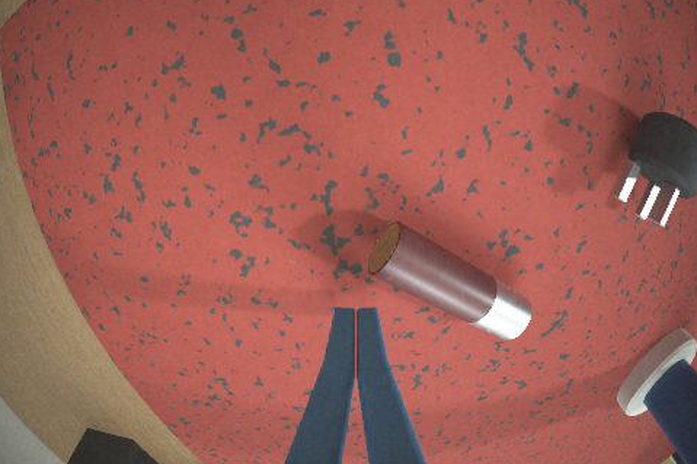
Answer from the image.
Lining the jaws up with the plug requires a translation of 119 millimeters to the right and 73 millimeters up.
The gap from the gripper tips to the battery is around 40 millimeters.
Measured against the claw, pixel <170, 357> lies left.
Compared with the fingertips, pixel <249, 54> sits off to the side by 36 millimeters to the left.
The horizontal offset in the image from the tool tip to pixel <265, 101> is 31 millimeters to the left.
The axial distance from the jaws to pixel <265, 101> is 11 millimeters.
